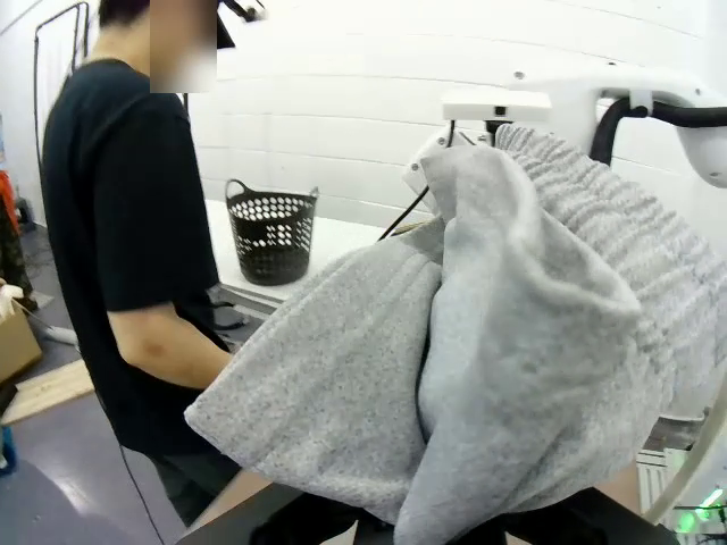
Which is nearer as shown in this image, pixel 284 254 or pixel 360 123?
pixel 284 254

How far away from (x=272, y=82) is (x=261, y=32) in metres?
0.277

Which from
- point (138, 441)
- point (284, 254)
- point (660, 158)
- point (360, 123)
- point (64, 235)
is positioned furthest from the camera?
point (360, 123)

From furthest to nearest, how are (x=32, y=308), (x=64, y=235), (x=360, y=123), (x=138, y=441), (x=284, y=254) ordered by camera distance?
1. (x=32, y=308)
2. (x=360, y=123)
3. (x=284, y=254)
4. (x=138, y=441)
5. (x=64, y=235)

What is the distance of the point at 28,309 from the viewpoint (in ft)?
7.089

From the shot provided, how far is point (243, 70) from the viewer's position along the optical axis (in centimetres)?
187.1

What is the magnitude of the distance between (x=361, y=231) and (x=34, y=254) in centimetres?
336.9

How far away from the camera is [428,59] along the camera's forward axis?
1.550m

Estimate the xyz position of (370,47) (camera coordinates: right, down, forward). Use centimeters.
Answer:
(3.2, -102.0, 161.1)

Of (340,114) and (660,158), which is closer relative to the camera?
(660,158)

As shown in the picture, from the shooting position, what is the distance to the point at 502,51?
56.43 inches

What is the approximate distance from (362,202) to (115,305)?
5.138ft

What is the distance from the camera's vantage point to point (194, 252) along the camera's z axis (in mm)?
456

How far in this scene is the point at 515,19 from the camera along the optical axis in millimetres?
1356

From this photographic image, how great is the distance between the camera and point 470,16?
1.414m

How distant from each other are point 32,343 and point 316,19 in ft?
7.536

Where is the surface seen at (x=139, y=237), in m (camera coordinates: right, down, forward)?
(-0.247, -0.045, 0.406)

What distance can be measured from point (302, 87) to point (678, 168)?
1.739 m

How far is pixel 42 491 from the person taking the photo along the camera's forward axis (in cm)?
114.9

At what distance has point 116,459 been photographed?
1398 mm

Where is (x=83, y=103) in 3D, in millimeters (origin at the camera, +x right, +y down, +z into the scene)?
(-328, -205, 371)

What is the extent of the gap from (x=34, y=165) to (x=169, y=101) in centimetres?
390.4

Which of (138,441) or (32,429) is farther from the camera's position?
(32,429)
